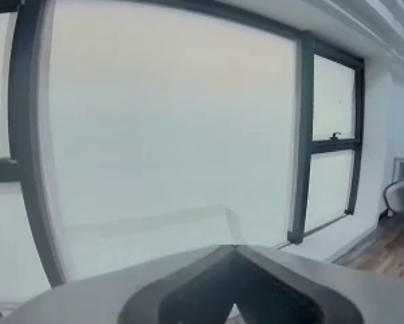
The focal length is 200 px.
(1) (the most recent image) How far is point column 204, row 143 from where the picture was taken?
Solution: approx. 1185 millimeters
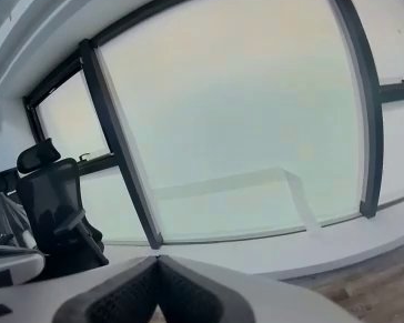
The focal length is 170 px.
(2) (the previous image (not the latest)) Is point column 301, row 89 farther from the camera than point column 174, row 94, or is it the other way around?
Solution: point column 301, row 89
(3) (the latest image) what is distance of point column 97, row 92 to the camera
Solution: approx. 967 millimeters
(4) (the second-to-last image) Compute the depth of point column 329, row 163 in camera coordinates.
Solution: approx. 1651 millimeters
